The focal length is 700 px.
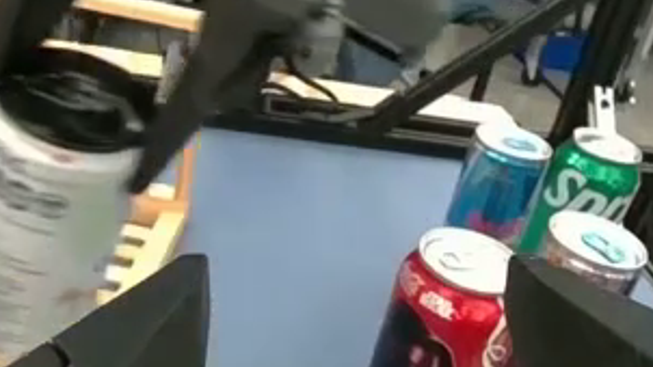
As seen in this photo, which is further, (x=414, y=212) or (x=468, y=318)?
(x=414, y=212)

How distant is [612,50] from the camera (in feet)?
2.204

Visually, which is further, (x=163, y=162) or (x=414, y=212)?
(x=414, y=212)

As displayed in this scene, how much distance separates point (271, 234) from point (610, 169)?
25.7 cm

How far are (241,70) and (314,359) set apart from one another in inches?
10.85

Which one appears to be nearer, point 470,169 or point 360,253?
point 470,169

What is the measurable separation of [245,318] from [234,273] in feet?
0.158

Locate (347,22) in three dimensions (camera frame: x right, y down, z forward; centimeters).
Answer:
(0.6, -4.8, 20.7)

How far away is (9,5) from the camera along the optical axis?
220 millimetres

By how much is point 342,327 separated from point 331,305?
22 mm

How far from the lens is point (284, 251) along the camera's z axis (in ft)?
1.785

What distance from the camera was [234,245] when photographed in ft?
1.768

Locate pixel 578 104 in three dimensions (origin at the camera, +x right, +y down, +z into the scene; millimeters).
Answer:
(251, -79, 710)

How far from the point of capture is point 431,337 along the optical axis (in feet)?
1.131

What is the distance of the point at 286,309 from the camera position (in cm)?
48.7

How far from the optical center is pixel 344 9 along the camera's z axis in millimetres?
207

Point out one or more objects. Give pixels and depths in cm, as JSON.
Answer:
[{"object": "white can", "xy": [40, 236], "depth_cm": 22.6}]

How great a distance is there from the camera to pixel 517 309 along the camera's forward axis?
103 millimetres
